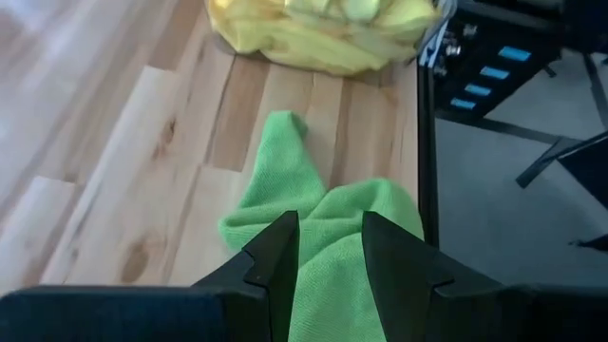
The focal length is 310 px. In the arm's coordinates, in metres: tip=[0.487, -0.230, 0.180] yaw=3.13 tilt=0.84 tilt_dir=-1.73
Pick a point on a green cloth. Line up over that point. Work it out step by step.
Green cloth: at (334, 314)
Spot straight below the gripper: (285, 289)
Error right in the image ~ 0.035 m
Error up in the image ~ -0.022 m
Image right, in the arm's axes = (cos(yaw), sin(yaw)) = (cos(3.13), sin(3.13)) = (-1.000, 0.012)
Image up, in the arm's axes = (-sin(yaw), cos(yaw)) = (-0.012, -1.000)
Move = error right * image right + error up * image up = 0.035 * (-1.000, 0.012) + (-0.022) * (-0.012, -1.000) = (-0.035, 0.022) m
Target = tip + move = (0.487, -0.230) + (-0.035, 0.022) = (0.452, -0.208) m
Length of the move = sqrt((-0.035)**2 + 0.022**2) = 0.041 m
Already lined up (within 0.02 m)? 0.041 >= 0.02, so no
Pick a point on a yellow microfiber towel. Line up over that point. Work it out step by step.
Yellow microfiber towel: at (338, 37)
Spot straight below the gripper: (285, 289)
Error right in the image ~ 0.040 m
Error up in the image ~ 0.240 m
Image right, in the arm's axes = (cos(yaw), sin(yaw)) = (cos(3.13), sin(3.13)) = (-1.000, 0.012)
Image up, in the arm's axes = (-sin(yaw), cos(yaw)) = (-0.012, -1.000)
Move = error right * image right + error up * image up = 0.040 * (-1.000, 0.012) + 0.240 * (-0.012, -1.000) = (-0.043, -0.240) m
Target = tip + move = (0.487, -0.230) + (-0.043, -0.240) = (0.444, -0.470) m
Length of the move = sqrt((-0.043)**2 + (-0.240)**2) = 0.244 m
Already lined up (within 0.02 m)? 0.244 >= 0.02, so no
